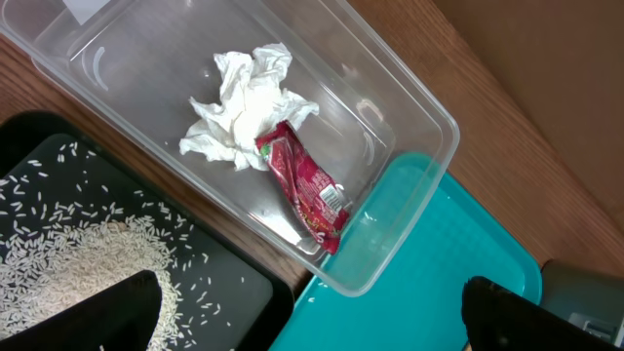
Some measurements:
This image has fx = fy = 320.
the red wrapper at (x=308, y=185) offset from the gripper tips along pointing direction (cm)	20.4
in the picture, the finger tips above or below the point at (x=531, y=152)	below
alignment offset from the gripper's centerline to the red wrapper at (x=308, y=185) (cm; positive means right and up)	(-0.4, -7.2)
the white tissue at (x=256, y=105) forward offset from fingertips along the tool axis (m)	0.203
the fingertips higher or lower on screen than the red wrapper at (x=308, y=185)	lower
